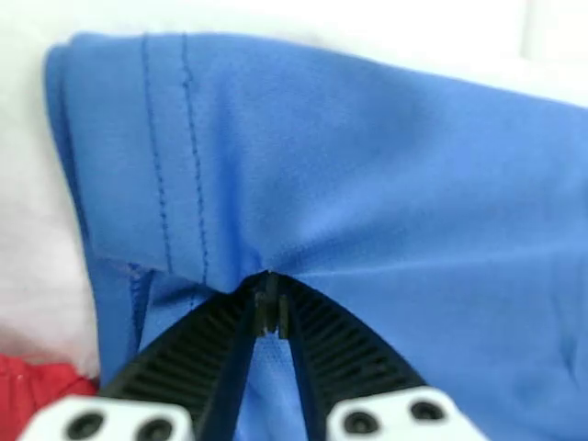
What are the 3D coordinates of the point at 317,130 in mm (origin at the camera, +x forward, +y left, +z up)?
(118, -7, 25)

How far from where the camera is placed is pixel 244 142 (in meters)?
0.113

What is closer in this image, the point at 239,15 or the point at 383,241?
the point at 239,15

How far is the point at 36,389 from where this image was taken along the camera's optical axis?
0.128 meters

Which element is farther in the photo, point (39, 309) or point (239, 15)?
point (39, 309)

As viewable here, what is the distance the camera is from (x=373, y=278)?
0.144 metres

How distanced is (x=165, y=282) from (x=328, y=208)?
0.182 feet

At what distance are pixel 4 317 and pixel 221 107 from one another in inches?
3.79

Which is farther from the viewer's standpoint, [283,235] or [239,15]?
[283,235]

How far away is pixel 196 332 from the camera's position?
9.6 cm

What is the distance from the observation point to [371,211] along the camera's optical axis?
0.425ft

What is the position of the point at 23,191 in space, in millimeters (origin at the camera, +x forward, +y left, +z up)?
(112, 73, 8)

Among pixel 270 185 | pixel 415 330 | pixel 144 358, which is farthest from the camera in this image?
pixel 415 330

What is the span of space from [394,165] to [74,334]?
11.5 cm

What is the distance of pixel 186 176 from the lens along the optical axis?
110 millimetres

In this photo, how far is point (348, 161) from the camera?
12.4 cm

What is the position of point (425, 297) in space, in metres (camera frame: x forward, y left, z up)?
(0.151, -0.048, -0.028)

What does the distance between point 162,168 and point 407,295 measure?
0.095 metres

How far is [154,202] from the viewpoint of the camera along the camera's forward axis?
11.3 centimetres

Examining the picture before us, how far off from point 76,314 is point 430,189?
0.119 metres

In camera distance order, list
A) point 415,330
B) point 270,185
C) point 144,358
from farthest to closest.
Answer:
point 415,330 > point 270,185 > point 144,358

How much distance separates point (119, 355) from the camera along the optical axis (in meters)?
0.136

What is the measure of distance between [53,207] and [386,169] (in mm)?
96
